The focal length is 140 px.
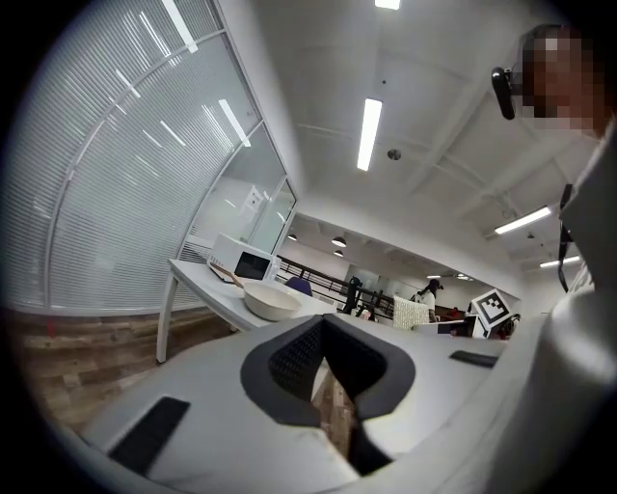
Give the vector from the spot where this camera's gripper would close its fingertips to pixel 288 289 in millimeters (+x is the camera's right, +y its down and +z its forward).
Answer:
(-296, 426, 1320)

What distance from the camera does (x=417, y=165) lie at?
2.29 m

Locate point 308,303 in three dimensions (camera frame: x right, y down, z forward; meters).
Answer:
(-0.071, 0.542, 1.244)

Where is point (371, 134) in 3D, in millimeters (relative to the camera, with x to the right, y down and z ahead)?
(711, -1416, 1572)

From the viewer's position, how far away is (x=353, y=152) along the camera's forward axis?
8.501 feet

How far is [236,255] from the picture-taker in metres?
0.81

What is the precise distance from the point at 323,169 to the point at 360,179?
0.94 m

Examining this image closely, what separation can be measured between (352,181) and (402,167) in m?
1.29

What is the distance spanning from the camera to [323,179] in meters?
3.58

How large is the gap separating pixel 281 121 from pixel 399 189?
2.92 metres

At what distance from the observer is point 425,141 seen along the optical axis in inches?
69.96

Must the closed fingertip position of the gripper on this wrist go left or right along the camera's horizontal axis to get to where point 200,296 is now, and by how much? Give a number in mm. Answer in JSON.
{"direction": "left", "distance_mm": 533}

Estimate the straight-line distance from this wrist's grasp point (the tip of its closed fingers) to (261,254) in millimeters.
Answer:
970

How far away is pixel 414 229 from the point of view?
10.454ft

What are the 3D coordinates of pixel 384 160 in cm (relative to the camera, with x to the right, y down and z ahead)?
(134.4, -165.4, 253.7)

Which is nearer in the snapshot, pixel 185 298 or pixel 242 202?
pixel 185 298

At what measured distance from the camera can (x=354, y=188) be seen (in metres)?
3.47

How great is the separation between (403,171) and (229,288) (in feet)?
11.26

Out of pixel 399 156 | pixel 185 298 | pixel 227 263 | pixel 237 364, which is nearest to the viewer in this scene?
pixel 237 364

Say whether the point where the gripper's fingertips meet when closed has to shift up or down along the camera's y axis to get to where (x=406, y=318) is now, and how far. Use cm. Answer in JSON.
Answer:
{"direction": "down", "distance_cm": 10.4}

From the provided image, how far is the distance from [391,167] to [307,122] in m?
1.89

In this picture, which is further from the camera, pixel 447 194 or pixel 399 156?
pixel 447 194

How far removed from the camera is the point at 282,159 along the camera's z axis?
2.11 m

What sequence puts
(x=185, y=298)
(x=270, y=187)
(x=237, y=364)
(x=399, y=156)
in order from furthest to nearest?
(x=270, y=187), (x=399, y=156), (x=185, y=298), (x=237, y=364)

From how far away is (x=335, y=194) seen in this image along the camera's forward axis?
11.507ft

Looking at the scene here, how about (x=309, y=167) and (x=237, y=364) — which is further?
(x=309, y=167)

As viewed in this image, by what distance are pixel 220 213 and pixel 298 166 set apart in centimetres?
186.1
